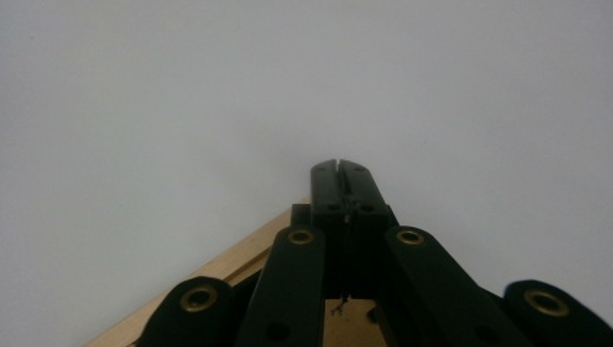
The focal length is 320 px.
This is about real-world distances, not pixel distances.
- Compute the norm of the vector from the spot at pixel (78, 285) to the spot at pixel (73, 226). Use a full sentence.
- The real-world distance between the spot at pixel (78, 285) and the spot at pixel (73, 226) is approximately 0.031 metres.
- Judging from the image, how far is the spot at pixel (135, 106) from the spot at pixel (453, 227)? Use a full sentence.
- The distance of the spot at pixel (135, 106) from the spot at pixel (453, 227) is about 0.195 metres.
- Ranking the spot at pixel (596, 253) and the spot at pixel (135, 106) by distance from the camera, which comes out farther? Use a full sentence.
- Of the spot at pixel (596, 253) and the spot at pixel (135, 106), the one farther from the camera is the spot at pixel (135, 106).
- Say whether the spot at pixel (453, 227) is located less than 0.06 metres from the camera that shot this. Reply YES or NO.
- NO
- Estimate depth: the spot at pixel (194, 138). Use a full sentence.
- The z-distance from the camera to the spot at pixel (194, 138) is 0.181 metres.
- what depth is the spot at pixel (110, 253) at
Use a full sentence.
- The camera depth at the spot at pixel (110, 253) is 0.148 metres.
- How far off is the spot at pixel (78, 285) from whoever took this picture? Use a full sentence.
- The camera depth at the spot at pixel (78, 285) is 0.140 metres.
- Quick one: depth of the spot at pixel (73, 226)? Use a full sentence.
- From where the picture was taken, the spot at pixel (73, 226) is about 0.153 metres away.
